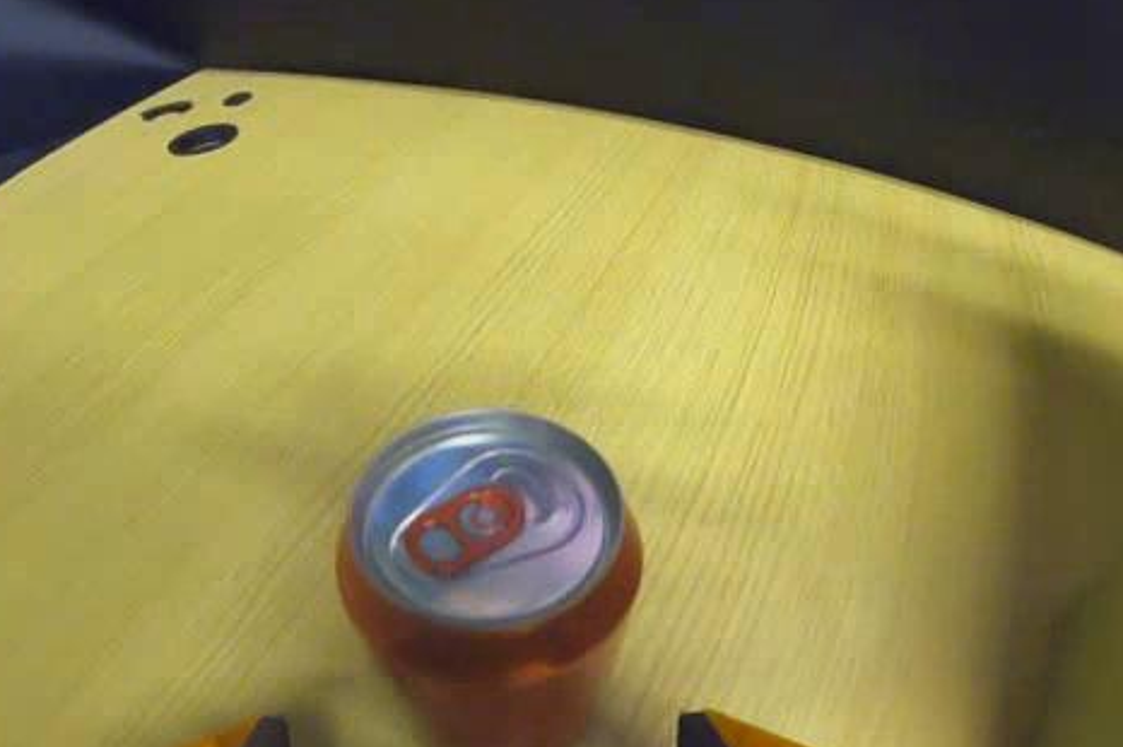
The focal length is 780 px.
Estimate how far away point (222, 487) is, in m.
0.29
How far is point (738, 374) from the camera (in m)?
0.31
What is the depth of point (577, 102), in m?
0.50
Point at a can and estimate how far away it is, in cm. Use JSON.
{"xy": [485, 528], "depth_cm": 13.8}
